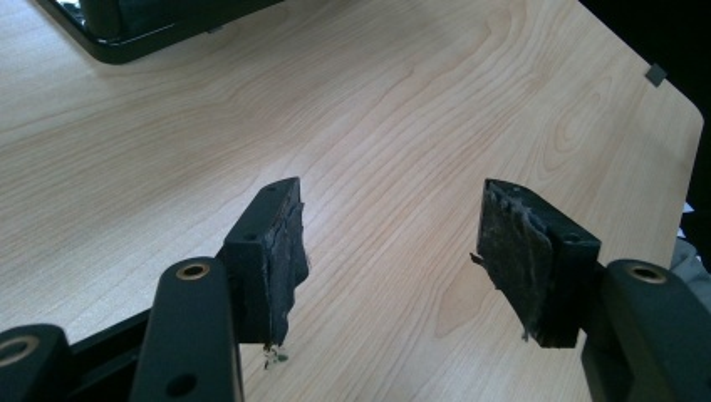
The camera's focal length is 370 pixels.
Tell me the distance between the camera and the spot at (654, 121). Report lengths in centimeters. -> 39.4
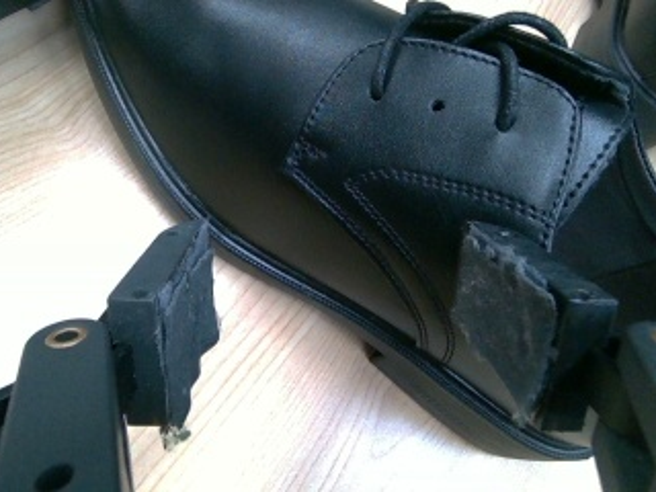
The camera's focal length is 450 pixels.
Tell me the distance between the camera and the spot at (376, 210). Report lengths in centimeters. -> 12.8
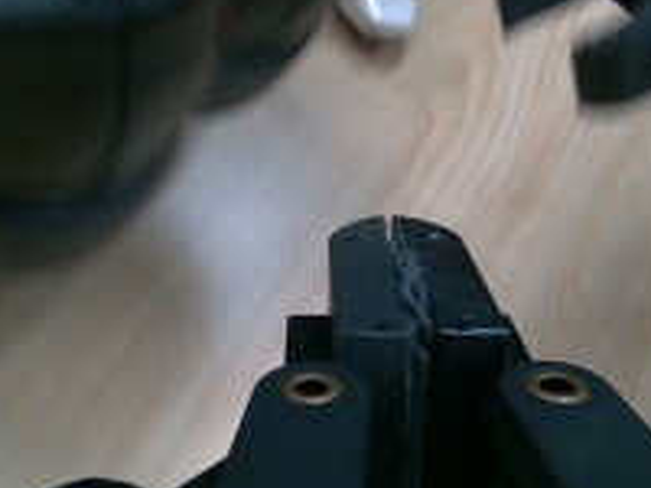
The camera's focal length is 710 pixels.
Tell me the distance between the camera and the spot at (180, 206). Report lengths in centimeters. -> 32.5
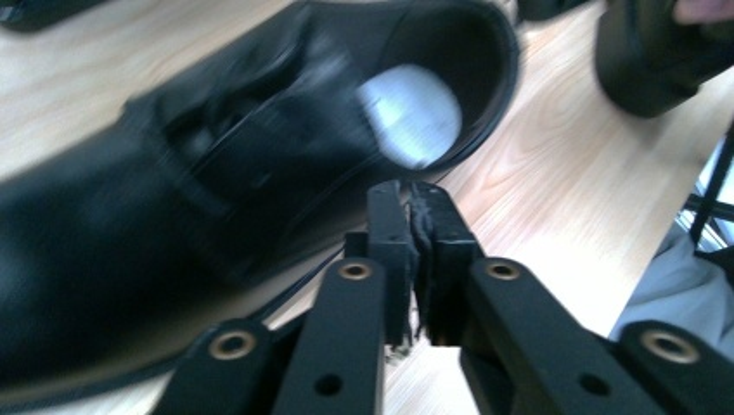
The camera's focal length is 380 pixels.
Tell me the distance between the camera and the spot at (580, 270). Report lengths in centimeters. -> 25.6
